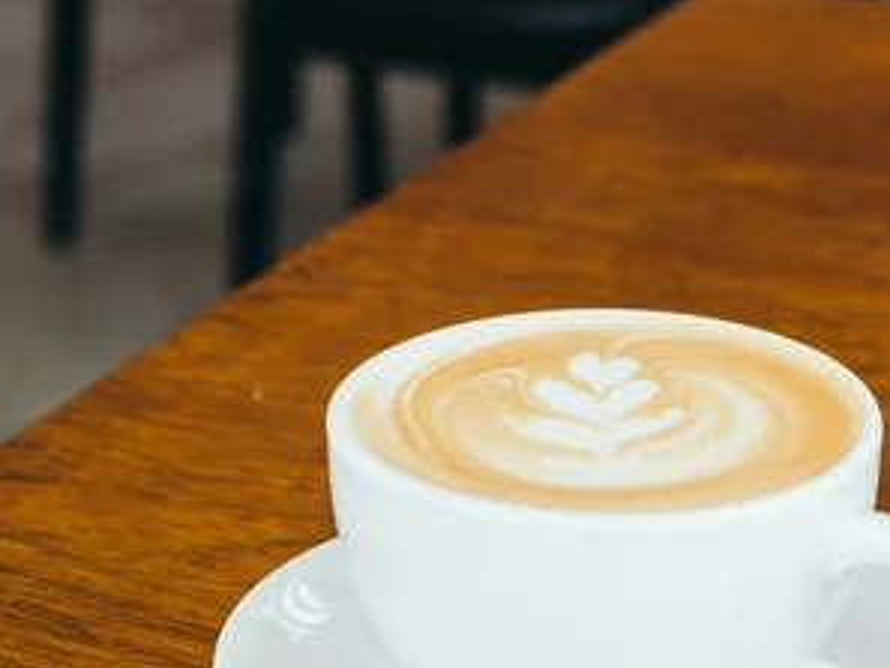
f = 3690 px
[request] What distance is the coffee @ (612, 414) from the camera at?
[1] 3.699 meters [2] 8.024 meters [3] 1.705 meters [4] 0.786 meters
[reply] [4] 0.786 meters
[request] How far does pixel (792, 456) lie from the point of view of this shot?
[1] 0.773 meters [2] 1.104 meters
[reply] [1] 0.773 meters
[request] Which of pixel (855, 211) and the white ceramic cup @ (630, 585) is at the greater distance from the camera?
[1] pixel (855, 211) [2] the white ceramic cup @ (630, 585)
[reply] [1] pixel (855, 211)
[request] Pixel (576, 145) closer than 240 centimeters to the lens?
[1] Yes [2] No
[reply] [1] Yes
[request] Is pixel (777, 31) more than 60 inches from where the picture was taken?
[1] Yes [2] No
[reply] [2] No
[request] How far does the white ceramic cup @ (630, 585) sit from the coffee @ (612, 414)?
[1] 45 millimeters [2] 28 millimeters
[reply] [1] 45 millimeters
